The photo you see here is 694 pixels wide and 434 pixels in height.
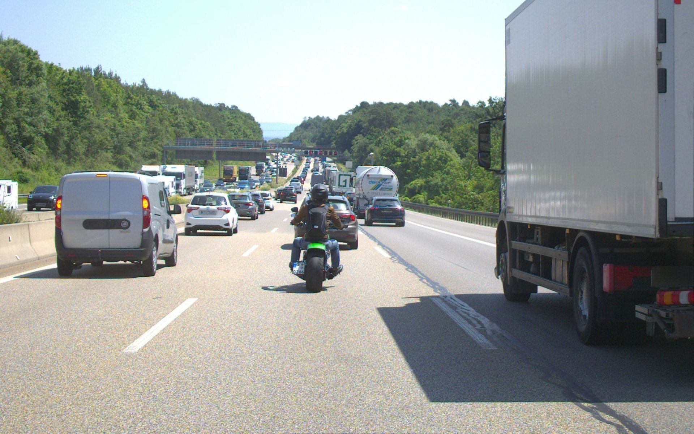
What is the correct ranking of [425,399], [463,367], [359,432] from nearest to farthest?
[359,432], [425,399], [463,367]

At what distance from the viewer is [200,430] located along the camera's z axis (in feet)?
26.3

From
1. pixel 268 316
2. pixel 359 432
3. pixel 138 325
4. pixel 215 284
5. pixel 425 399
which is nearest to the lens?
pixel 359 432

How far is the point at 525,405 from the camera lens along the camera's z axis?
30.0ft

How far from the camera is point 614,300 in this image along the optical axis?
11.7 m

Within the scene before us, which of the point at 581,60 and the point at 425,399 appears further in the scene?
the point at 581,60

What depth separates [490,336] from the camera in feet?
44.0

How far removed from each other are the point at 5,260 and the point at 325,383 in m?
15.0

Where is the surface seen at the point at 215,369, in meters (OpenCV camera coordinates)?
(-1.12, 1.36, 10.81)

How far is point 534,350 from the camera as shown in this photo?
12.1 metres

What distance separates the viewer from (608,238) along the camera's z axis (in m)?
11.9

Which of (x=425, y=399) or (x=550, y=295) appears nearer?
(x=425, y=399)

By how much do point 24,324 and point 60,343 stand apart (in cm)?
186

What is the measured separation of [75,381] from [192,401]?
1.45 metres

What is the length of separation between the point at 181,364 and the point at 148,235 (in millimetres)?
10586

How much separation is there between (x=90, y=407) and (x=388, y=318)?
6907mm

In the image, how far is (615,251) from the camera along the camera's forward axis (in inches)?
455

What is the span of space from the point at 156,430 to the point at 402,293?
11226 millimetres

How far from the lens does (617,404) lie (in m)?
9.21

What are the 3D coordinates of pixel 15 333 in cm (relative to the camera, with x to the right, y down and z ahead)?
(-356, 130, 1338)

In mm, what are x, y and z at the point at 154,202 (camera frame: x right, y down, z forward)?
(-3342, -176, 21717)

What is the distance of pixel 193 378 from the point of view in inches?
403

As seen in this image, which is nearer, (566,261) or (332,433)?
(332,433)
